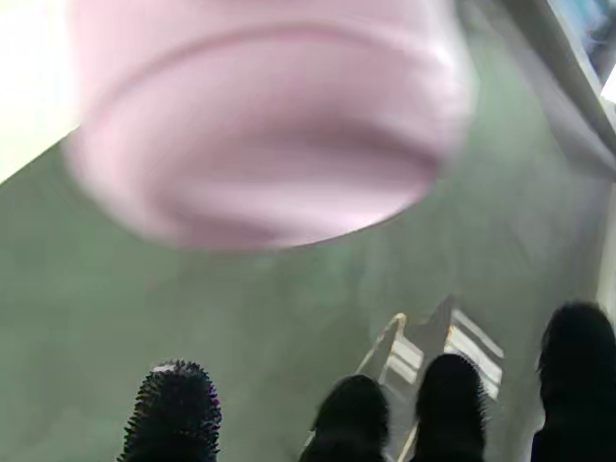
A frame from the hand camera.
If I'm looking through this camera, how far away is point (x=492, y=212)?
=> 99.1 centimeters
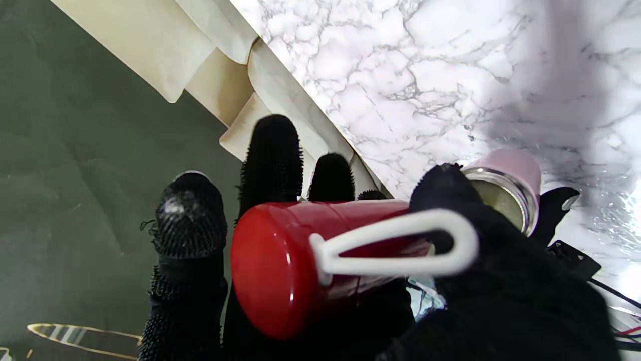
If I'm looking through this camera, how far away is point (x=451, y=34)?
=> 28.5 centimeters
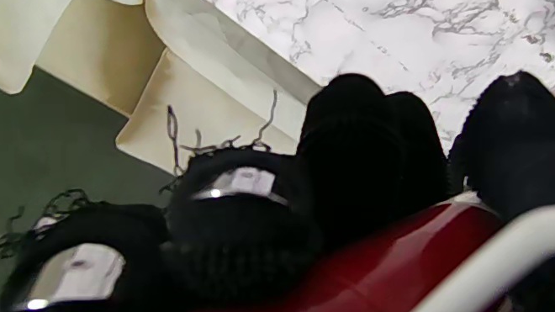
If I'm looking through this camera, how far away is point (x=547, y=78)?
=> 37.5 centimeters
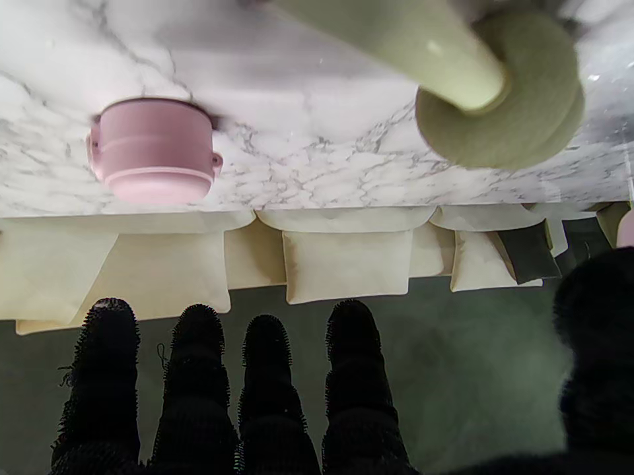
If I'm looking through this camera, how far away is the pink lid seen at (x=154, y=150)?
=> 17.8 centimeters
